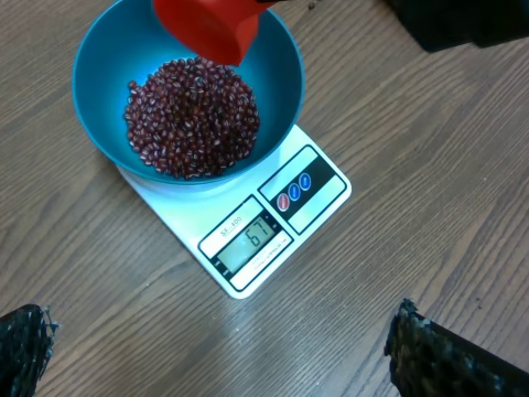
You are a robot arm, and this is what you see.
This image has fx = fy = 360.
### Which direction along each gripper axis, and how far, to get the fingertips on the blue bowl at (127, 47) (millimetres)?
Left by 81 mm, up by 55 mm, forward by 253 mm

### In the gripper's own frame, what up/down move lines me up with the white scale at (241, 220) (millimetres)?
Down by 81 mm

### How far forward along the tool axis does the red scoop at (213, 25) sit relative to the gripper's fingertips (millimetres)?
Roughly 158 mm

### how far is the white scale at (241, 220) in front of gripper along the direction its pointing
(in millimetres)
Roughly 202 mm

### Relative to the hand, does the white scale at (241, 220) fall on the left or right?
Right

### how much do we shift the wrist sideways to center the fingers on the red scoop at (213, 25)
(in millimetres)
Left by 6 mm

